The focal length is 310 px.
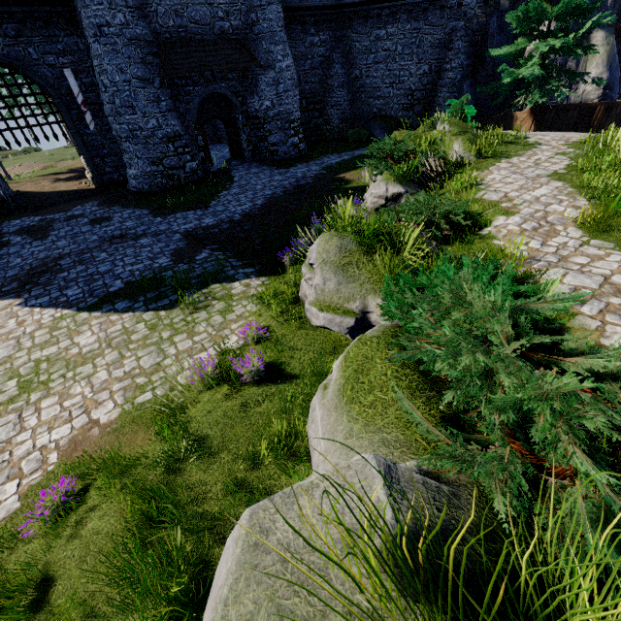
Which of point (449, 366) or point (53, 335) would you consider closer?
point (449, 366)

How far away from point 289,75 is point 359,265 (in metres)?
20.4

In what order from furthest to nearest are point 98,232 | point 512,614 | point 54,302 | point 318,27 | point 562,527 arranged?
point 318,27 > point 98,232 > point 54,302 > point 562,527 > point 512,614

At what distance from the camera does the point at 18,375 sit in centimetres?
704

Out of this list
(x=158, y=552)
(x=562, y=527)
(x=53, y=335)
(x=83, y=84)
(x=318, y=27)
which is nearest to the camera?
(x=562, y=527)

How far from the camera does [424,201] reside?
705 centimetres

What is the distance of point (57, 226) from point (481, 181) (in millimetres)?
18016

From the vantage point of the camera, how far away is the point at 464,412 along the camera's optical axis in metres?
3.12

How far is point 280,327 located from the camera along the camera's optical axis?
6.95 meters

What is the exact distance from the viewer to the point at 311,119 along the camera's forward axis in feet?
82.2

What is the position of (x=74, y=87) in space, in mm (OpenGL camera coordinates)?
(-12579, 11856, -16531)

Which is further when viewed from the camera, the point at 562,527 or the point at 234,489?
the point at 234,489

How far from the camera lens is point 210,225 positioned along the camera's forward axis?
1359cm

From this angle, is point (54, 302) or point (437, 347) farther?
point (54, 302)

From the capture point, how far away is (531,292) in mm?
4020

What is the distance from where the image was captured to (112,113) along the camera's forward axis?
16.2 m

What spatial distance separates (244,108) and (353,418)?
22367mm

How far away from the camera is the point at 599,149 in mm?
9531

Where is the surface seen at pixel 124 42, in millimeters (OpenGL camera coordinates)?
(-8836, 12758, -14766)

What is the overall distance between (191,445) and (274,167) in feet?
61.9

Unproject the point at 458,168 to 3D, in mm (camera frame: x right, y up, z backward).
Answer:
(4929, 4735, -10344)

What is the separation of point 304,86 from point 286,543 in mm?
28398

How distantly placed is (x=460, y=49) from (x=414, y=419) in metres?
26.6
